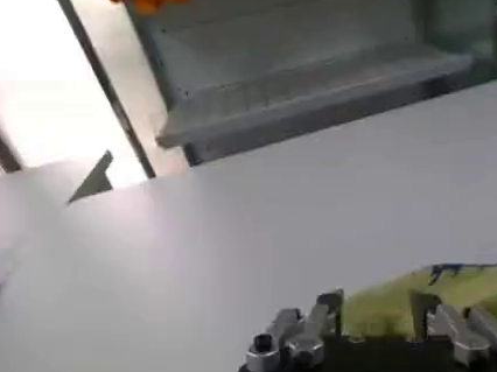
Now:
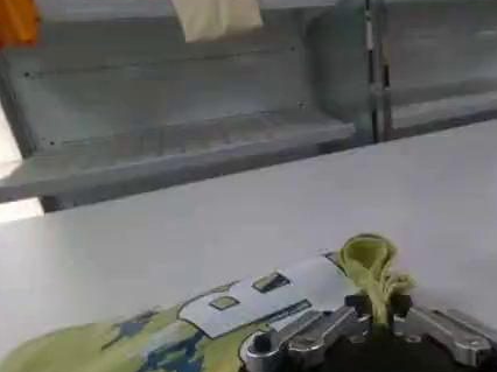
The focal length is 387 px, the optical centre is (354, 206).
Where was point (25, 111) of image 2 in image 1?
[165, 65]
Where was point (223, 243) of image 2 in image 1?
[433, 169]
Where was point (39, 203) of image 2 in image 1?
[183, 153]
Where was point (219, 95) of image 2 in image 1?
[329, 34]
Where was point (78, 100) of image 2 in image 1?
[206, 51]
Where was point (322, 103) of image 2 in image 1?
[431, 34]
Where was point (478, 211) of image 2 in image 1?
out of view
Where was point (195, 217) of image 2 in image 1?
[388, 149]
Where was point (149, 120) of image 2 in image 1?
[267, 65]
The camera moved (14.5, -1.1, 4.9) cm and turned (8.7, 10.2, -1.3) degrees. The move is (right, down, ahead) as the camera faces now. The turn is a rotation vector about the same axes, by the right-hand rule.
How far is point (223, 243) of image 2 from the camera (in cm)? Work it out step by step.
Same point in image 1: (433, 169)
Lens distortion: small
Corrected for the turn = (433, 169) rotated by (-8.7, -10.2, 1.3) degrees = (363, 229)
Shift in x = 363 - 223 = 140 px
Pixels from centre = 363 - 354 = 9 px
Depth = (focal length * move right - pixels from centre * move ahead) / shift = (387 * 14.5 - 9 * 4.9) / 140 = (5611.5 - 44.1) / 140 = 5567.4 / 140 = 39.8 cm
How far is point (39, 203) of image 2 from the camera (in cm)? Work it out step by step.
Same point in image 1: (183, 153)
Lens distortion: small
Corrected for the turn = (183, 153) rotated by (-8.7, -10.2, 1.3) degrees = (96, 205)
Shift in x = 96 - 39 = 57 px
Pixels from centre = 96 - 354 = -258 px
Depth = (focal length * move right - pixels from centre * move ahead) / shift = (387 * 14.5 - (-258) * 4.9) / 57 = (5611.5 - (-1264.2)) / 57 = 6875.7 / 57 = 120.6 cm
